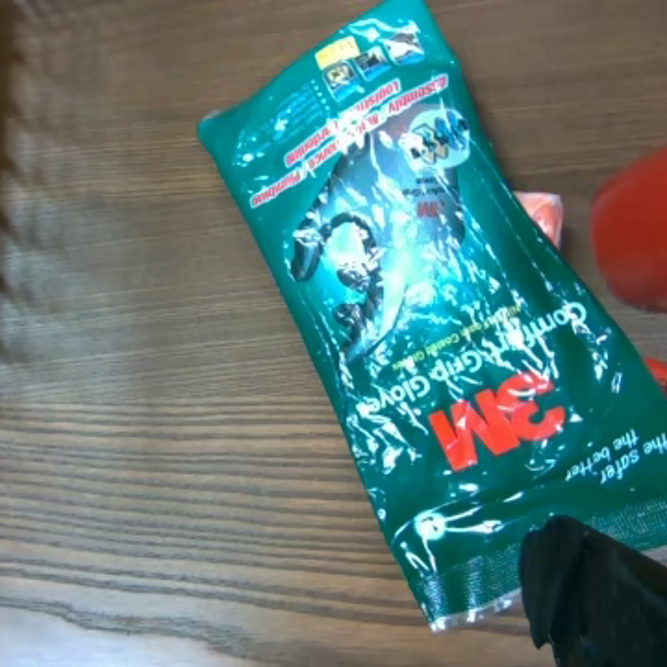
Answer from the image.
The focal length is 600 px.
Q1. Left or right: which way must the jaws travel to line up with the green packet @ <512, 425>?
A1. Right.

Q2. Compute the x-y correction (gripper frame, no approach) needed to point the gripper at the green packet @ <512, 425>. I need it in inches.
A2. 4.7 inches to the right, 3.3 inches down.

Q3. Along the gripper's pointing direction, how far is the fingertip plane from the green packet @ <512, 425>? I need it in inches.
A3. 6.1 inches.

